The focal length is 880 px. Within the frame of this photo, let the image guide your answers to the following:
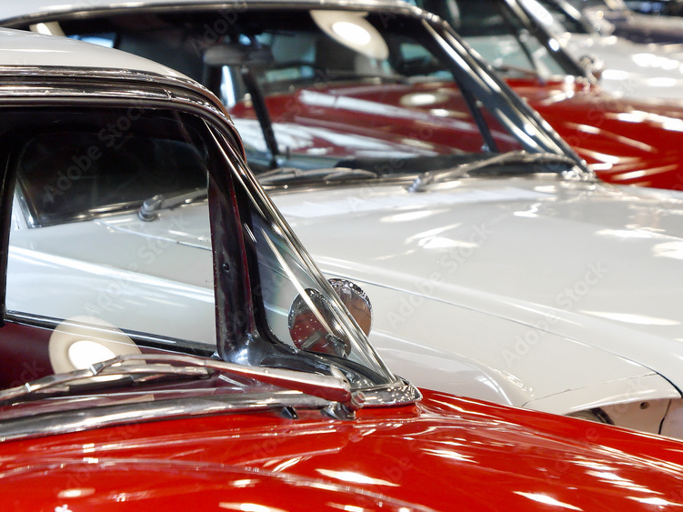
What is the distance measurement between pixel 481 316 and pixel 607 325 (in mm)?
303

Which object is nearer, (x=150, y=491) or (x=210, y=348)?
(x=150, y=491)

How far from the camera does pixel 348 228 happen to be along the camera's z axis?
259 centimetres

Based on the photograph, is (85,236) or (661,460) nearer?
(661,460)

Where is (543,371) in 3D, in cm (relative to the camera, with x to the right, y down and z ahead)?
(47, 27, 205)

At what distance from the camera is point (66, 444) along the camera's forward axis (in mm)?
1210

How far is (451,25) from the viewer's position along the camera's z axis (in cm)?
554

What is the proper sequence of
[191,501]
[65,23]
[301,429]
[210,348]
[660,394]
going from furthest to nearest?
[65,23]
[660,394]
[210,348]
[301,429]
[191,501]

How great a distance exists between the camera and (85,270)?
1.98 metres

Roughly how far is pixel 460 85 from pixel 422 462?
2477 mm

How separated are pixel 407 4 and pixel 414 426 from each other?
2341 millimetres

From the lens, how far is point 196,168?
1672 millimetres

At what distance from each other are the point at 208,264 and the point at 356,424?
19.1 inches

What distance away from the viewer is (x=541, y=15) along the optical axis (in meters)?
5.93

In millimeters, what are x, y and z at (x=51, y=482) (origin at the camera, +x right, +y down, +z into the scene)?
(-366, 285, 1100)

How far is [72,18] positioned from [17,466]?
1879mm

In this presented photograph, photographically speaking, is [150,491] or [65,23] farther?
[65,23]

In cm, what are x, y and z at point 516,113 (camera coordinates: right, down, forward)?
(68, -55, 340)

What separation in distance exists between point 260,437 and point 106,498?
11.7 inches

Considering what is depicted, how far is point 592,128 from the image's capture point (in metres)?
4.37

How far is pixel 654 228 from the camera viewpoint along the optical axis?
2685mm

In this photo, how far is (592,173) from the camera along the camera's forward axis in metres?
3.40

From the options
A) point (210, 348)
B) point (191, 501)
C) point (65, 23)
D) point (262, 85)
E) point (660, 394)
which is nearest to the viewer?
point (191, 501)
